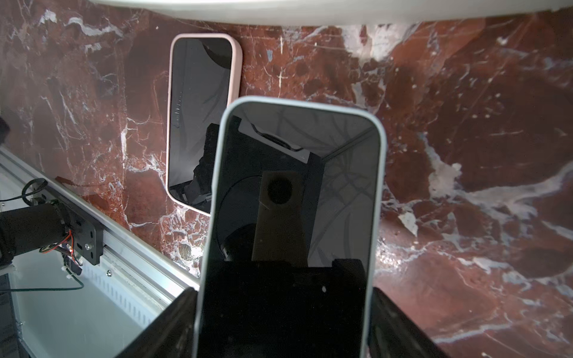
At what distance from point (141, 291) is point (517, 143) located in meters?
0.41

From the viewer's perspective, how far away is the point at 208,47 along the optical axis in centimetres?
17.1

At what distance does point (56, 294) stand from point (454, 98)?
69.4 cm

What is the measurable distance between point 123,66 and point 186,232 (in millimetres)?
195

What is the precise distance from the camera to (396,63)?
13.0 centimetres

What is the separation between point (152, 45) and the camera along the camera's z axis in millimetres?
211

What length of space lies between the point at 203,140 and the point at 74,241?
33.0cm

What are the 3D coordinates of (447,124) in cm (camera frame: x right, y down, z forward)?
(10.4, -3.2, 12.4)

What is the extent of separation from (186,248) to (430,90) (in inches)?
10.50

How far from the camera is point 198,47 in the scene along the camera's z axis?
0.17 m

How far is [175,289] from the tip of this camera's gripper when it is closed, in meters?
0.23

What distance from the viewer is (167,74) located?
20.8cm

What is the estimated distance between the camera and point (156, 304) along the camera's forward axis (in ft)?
0.90

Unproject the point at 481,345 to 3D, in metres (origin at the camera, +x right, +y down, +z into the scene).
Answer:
(0.135, 0.103, 0.135)

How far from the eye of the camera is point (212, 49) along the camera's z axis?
170 millimetres

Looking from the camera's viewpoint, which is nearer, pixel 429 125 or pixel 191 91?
pixel 429 125

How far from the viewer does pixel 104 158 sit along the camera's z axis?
10.94 inches

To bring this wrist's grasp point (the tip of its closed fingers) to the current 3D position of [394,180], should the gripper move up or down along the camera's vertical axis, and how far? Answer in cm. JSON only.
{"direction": "up", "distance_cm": 5.1}

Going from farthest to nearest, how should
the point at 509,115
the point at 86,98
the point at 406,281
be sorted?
1. the point at 86,98
2. the point at 406,281
3. the point at 509,115

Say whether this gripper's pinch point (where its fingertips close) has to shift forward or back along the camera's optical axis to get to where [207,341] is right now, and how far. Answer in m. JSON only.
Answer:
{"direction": "back", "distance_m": 0.023}

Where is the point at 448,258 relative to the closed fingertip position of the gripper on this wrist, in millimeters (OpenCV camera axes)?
(112, -2, 40)

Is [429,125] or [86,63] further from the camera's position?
[86,63]

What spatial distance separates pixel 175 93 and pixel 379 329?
0.22m

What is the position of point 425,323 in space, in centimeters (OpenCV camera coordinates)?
(10.6, 9.8, 14.6)

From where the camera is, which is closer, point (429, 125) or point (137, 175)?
point (429, 125)

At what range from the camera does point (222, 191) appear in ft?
0.29

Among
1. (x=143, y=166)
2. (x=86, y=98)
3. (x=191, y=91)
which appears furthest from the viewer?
(x=86, y=98)
